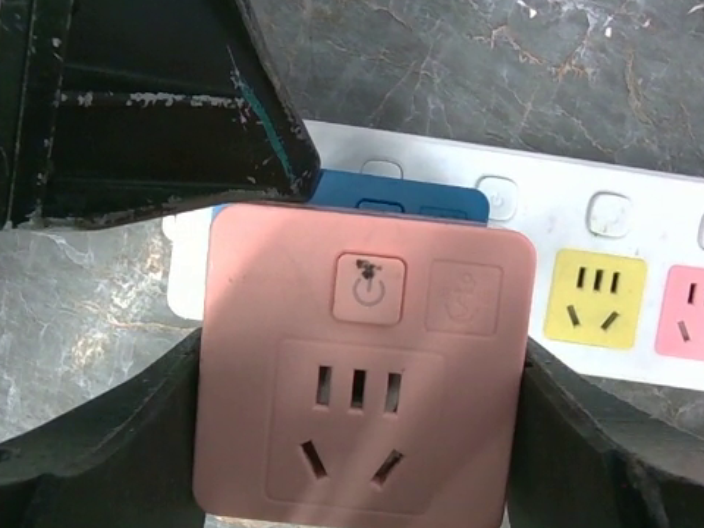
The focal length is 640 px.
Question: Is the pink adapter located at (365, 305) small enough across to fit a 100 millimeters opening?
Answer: Yes

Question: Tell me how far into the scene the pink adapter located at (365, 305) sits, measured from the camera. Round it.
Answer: 0.11 meters

